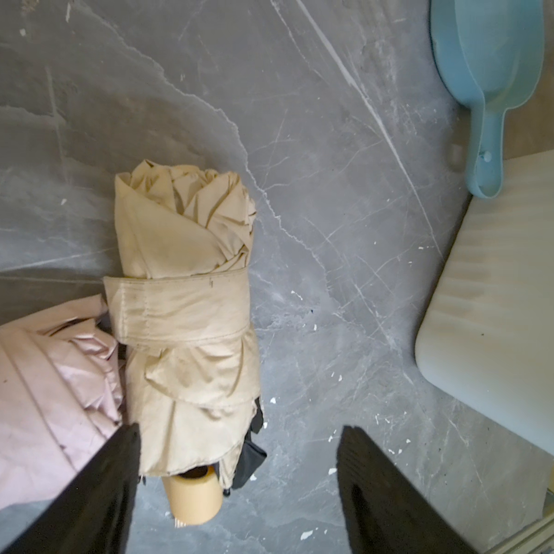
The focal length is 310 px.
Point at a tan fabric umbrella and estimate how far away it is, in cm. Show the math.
Position in the image: (184, 210)
Edges: (178, 166), (185, 471)
Span in pixels = sqrt((185 - 178)**2 + (471 - 166)**2) = 305 px
Real span ~ 12.8 cm
Depth = focal length * real span / span in pixels = 310 * 12.8 / 305 = 13.0 cm
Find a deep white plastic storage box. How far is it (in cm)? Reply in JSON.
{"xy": [544, 337], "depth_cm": 20.2}
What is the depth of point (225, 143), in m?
0.188
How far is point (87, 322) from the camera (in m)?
0.144
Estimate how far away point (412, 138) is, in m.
0.254
